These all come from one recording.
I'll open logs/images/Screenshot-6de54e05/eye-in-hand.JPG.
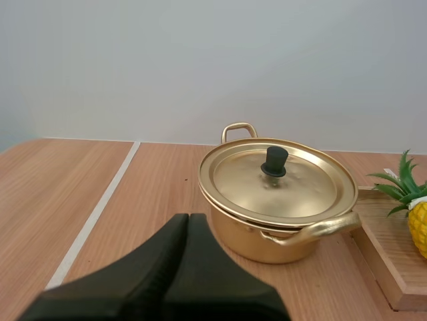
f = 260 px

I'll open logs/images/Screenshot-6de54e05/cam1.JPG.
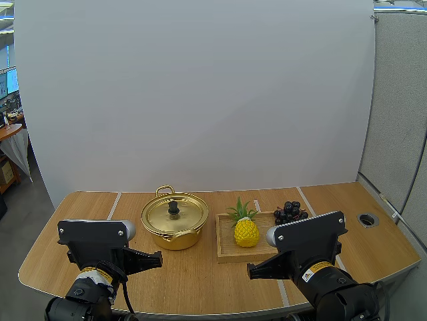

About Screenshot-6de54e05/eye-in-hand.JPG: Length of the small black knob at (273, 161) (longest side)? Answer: About 1.2 in.
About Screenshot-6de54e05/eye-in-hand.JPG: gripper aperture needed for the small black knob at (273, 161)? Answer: About 0.8 in.
